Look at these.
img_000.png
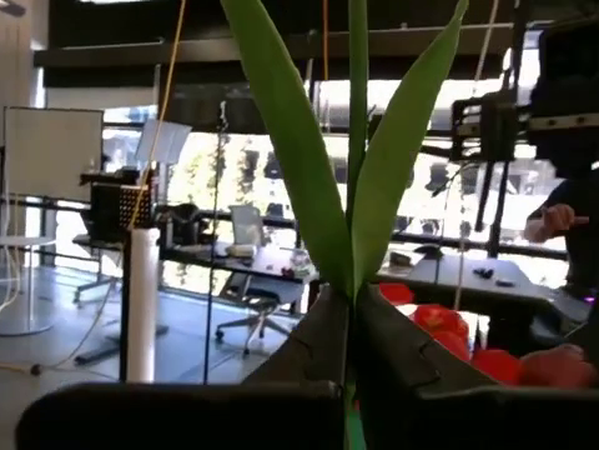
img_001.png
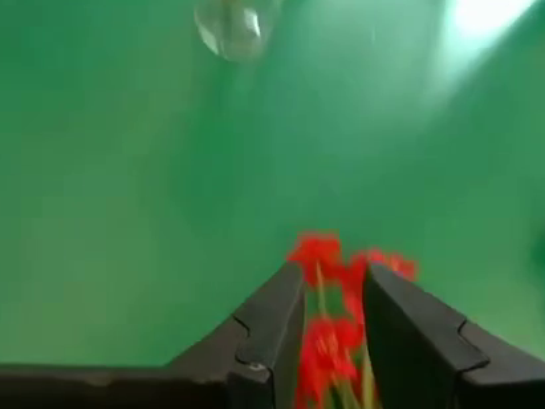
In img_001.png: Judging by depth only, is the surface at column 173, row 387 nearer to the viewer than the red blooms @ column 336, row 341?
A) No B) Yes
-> B) Yes
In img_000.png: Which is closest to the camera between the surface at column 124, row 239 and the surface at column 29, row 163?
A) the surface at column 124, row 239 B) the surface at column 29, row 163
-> A) the surface at column 124, row 239
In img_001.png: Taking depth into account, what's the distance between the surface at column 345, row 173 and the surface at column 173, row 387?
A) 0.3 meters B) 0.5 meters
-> A) 0.3 meters
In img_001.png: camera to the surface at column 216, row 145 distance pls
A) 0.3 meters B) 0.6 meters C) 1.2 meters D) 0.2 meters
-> A) 0.3 meters
